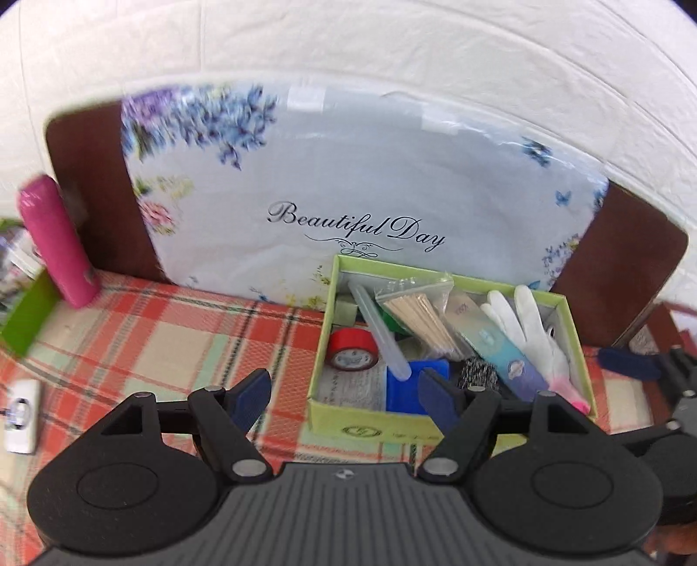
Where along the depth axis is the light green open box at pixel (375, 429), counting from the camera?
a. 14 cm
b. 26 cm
b. 26 cm
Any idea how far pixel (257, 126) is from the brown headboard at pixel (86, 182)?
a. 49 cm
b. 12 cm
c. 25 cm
c. 25 cm
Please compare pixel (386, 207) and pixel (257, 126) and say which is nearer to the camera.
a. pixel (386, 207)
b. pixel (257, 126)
b. pixel (257, 126)
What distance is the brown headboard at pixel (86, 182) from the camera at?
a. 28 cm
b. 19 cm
a. 28 cm
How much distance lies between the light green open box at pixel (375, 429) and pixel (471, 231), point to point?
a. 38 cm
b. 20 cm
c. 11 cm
b. 20 cm
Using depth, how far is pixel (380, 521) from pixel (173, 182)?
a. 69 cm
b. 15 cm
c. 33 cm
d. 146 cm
c. 33 cm
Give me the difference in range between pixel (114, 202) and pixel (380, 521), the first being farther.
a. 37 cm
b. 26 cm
b. 26 cm
